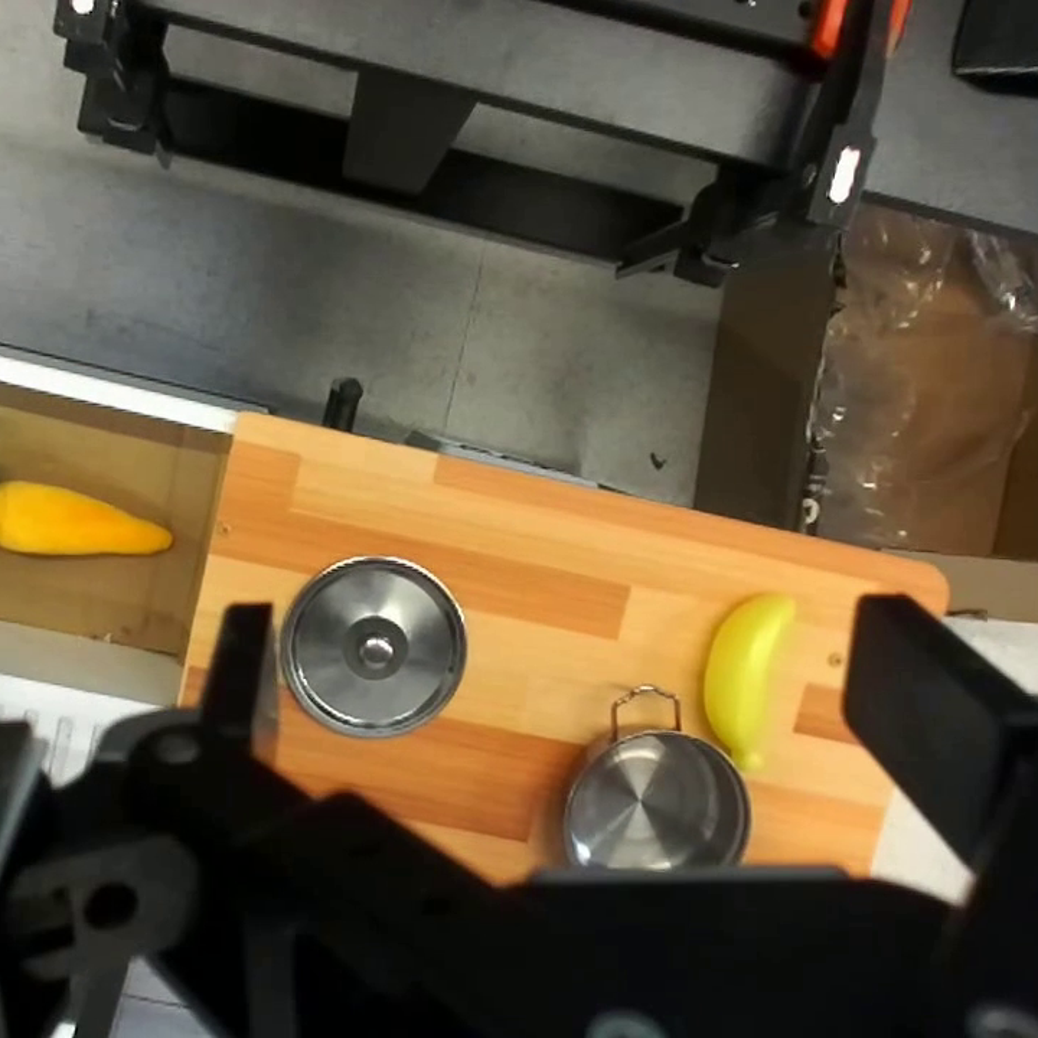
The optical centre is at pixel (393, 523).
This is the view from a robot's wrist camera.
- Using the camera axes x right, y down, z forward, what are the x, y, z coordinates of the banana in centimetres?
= [19.6, 8.6, 57.9]
